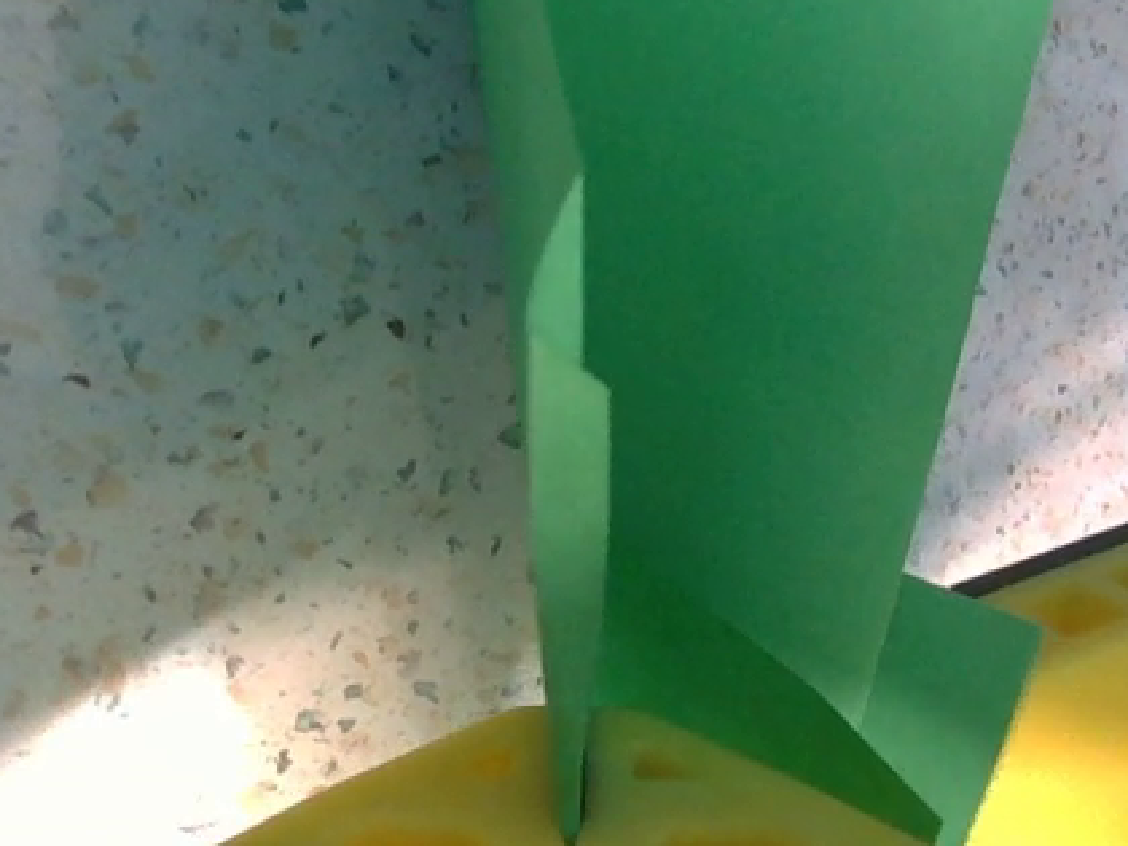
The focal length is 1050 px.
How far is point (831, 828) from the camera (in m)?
0.069
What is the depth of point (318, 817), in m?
0.071
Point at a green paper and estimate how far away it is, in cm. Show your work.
Position in the image: (954, 664)
Opposite edges: (871, 690), (1002, 740)
Apparent size = sqrt((1002 - 871)**2 + (740 - 690)**2) = 140 px
True size ~ 1.5 cm
Distance = focal length * true size / apparent size = 1050 * 1.5 / 140 = 11.2 cm
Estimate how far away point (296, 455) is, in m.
0.112
